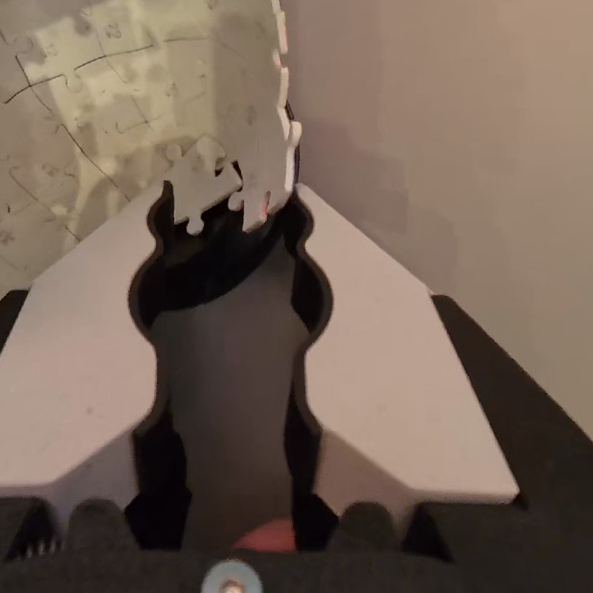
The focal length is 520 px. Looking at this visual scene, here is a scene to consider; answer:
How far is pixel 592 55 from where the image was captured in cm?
13.1

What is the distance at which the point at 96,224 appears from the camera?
10.9 centimetres

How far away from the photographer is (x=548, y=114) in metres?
0.134

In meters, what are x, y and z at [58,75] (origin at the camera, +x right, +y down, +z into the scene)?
(-0.041, -0.038, 0.080)

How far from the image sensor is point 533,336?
134 millimetres

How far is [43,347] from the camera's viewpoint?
0.259 feet

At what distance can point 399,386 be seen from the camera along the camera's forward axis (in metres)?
0.081

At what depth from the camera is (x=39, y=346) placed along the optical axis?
79 millimetres

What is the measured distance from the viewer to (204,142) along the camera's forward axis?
0.386 ft

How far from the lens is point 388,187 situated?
14.7cm
